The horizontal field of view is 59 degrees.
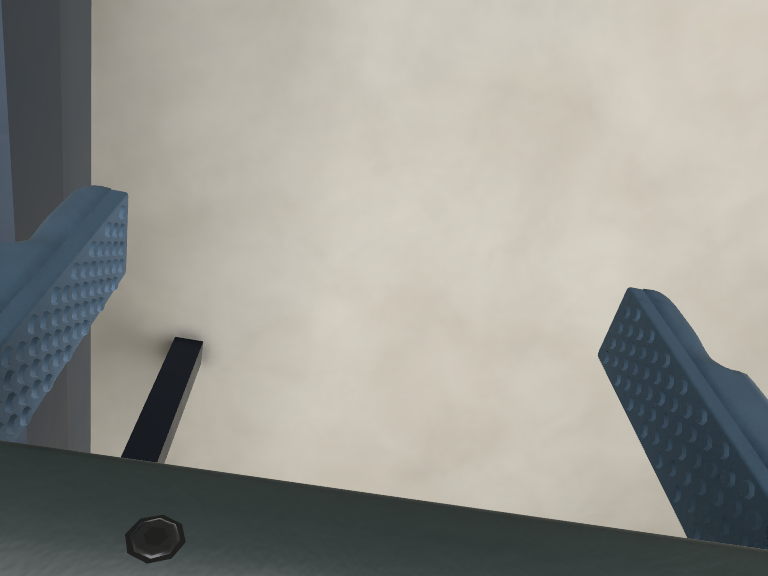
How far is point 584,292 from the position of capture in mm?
1403

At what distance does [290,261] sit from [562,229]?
21.37 inches

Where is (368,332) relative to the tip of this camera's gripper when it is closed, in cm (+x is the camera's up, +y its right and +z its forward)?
(-9.7, -3.2, 129.2)

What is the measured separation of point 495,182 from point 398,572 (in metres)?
1.26

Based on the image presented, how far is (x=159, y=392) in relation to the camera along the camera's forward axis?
1285mm

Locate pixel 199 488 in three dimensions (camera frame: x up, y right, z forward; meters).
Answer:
(-0.018, -0.017, 0.062)

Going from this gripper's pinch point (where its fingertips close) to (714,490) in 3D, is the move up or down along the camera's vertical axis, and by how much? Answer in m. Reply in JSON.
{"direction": "down", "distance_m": 0.035}

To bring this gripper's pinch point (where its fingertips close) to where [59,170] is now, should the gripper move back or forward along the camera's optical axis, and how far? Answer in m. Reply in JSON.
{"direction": "forward", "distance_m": 0.284}

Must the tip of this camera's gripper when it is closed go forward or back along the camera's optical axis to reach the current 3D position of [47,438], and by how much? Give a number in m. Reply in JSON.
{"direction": "forward", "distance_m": 0.354}

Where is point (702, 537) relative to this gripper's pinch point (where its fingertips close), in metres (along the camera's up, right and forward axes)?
(-0.044, 0.054, -0.040)

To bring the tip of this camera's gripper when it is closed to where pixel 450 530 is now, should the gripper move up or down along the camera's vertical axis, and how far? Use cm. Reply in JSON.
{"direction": "down", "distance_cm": 2.5}

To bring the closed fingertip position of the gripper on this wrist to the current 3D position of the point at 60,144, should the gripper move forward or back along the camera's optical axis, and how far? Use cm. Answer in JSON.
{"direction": "forward", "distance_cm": 27.8}

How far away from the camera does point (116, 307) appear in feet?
4.61

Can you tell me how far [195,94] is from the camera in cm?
118.9

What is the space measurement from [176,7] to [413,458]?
109.3 centimetres

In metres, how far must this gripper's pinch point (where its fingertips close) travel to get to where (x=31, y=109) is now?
0.32

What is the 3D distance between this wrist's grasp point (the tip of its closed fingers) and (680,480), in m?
0.07

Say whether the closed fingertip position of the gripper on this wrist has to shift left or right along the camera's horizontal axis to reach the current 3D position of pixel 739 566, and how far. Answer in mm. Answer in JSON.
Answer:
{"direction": "right", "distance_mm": 37}

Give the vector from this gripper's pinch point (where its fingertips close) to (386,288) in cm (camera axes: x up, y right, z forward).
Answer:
(-0.3, 0.6, 123.9)

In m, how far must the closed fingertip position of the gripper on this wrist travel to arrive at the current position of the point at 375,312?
1.27
